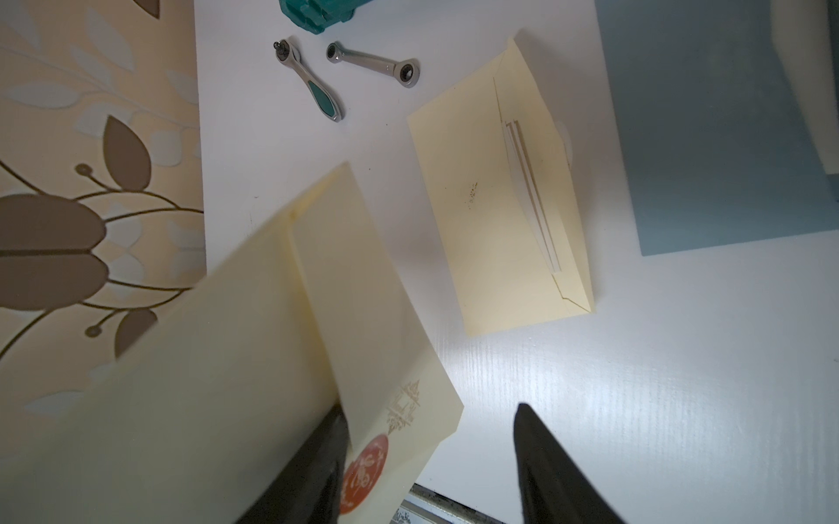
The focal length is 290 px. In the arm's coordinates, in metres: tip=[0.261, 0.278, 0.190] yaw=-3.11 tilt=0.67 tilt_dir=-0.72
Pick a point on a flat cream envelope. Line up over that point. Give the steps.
Flat cream envelope: at (490, 217)
Spot straight below the gripper: (534, 317)
Gap right in the image ~ -0.039 m
Gap up in the image ~ 0.082 m
Image right, in the arm's axes = (cos(yaw), sin(yaw)) = (cos(-3.11), sin(-3.11)) = (-1.000, -0.032)
Image up, in the arm's axes = (-sin(yaw), cos(yaw)) = (0.032, -1.000)
Move = gap right * image right + gap up * image up = -0.039 * (-1.000, -0.032) + 0.082 * (0.032, -1.000) = (0.042, -0.081) m
Goal = tip + move = (0.261, 0.278) + (0.042, -0.081) = (0.303, 0.197) m
Length of the move = sqrt(0.042**2 + (-0.081)**2) = 0.091 m
Lined up to begin with (within 0.02 m)? 0.091 >= 0.02, so no
